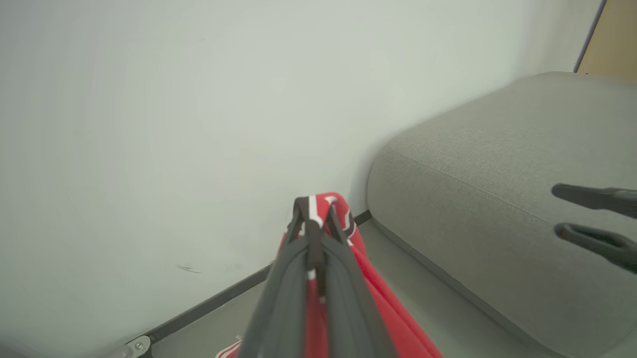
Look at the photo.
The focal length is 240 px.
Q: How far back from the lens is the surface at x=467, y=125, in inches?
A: 23.5 in
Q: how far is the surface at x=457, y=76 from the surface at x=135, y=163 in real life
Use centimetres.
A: 87.7 cm
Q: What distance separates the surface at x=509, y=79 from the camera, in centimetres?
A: 94.6 cm
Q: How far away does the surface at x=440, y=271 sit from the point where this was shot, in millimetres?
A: 616 mm
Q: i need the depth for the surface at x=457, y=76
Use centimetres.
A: 75.6 cm
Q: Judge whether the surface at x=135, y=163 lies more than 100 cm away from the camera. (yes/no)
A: No
